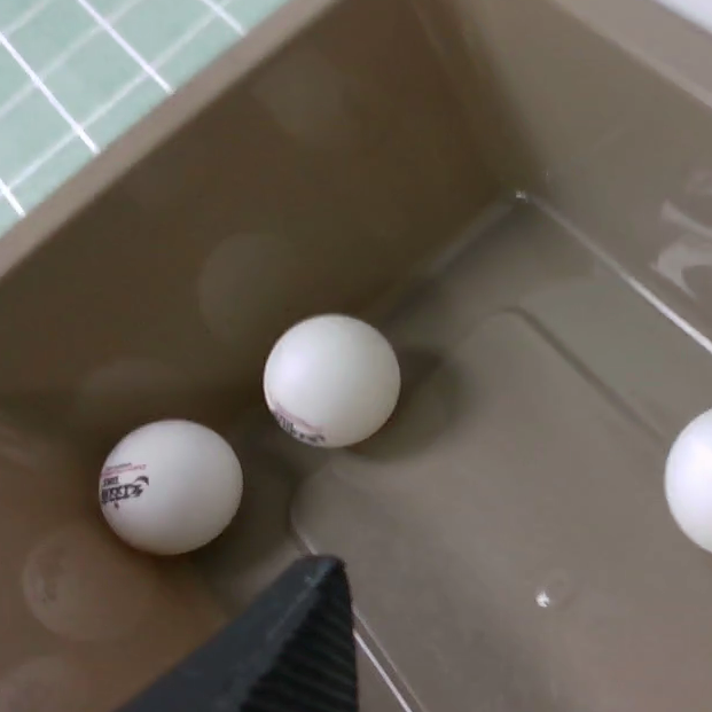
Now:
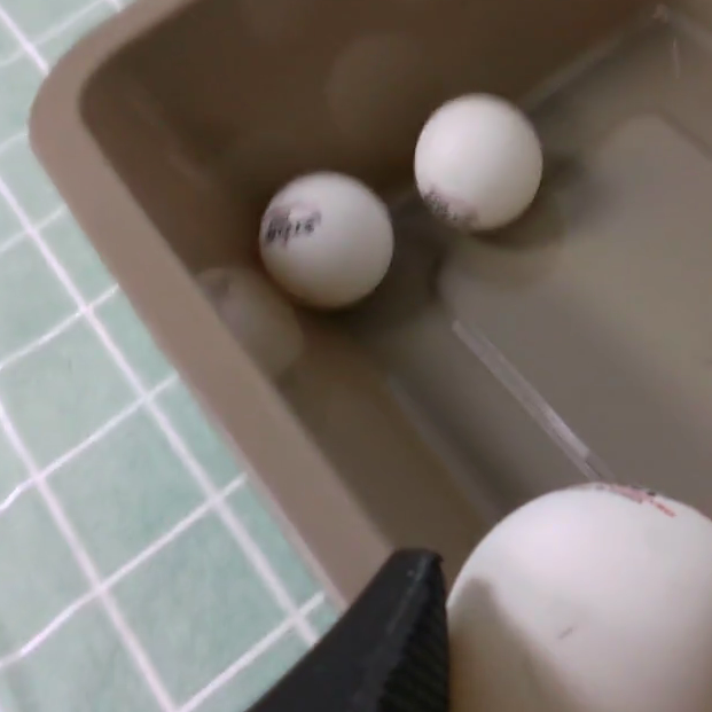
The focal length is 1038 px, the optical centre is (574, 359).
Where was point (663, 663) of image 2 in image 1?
out of view
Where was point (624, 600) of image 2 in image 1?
out of view
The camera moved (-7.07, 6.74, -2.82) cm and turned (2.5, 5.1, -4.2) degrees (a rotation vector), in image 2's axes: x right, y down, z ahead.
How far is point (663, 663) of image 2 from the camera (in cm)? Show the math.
Same point in image 1: out of view, so can't triangulate
Depth by eye ≈ 10.7 cm
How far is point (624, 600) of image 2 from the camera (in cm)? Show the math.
Same point in image 1: out of view, so can't triangulate
Depth by eye ≈ 11.0 cm
